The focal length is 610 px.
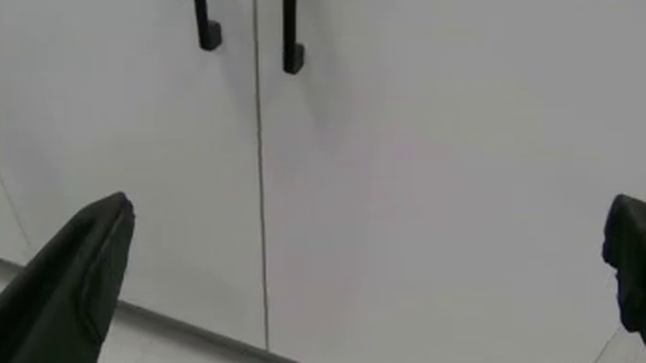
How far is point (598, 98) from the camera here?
0.455 meters

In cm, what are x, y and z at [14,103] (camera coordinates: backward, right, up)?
(-72.4, -36.1, 9.0)

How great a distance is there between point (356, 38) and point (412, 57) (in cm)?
4.8

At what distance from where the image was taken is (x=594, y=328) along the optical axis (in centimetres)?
59.6

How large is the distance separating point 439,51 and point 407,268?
0.254m

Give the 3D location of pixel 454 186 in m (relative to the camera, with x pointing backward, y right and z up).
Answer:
(-0.556, 0.119, -0.005)

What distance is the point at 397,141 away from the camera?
1.810 feet

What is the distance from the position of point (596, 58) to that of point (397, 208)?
232mm

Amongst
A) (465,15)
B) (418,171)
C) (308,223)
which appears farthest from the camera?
(308,223)

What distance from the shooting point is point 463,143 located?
525 mm

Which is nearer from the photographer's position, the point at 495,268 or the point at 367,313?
the point at 495,268

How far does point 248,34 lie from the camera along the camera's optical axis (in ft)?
1.786

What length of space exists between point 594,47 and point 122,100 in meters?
0.457

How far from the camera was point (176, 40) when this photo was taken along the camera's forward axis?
22.77 inches

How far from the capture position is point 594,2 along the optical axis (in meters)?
0.418

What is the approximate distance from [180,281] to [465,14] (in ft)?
1.794

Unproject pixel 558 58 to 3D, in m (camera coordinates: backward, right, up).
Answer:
(-0.450, 0.172, 0.089)

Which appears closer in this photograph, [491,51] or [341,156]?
[491,51]

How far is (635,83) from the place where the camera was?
1.436ft

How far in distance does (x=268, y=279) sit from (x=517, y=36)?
433 mm

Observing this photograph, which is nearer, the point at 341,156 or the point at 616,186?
the point at 616,186

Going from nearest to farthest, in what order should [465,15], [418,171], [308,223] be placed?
[465,15], [418,171], [308,223]

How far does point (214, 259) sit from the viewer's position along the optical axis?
76.9cm
